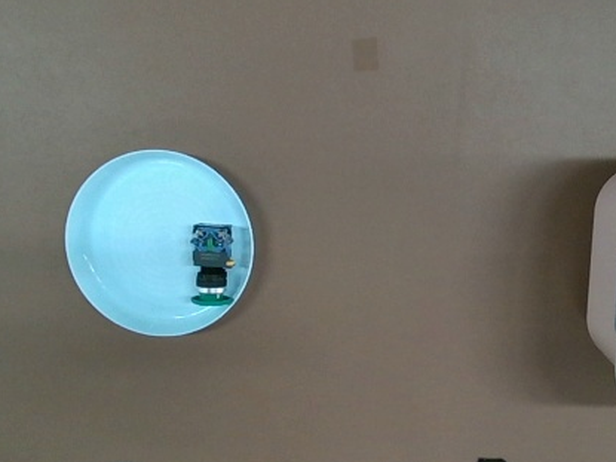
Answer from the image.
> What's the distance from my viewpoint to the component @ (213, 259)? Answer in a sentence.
The component @ (213, 259) sits about 556 millimetres away.
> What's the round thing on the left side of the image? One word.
Plate
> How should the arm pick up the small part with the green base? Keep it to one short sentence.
Grip it gently by its sides and lift straight up.
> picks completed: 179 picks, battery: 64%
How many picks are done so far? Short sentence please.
179 picks have been completed so far.
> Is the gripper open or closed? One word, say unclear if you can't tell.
Unclear
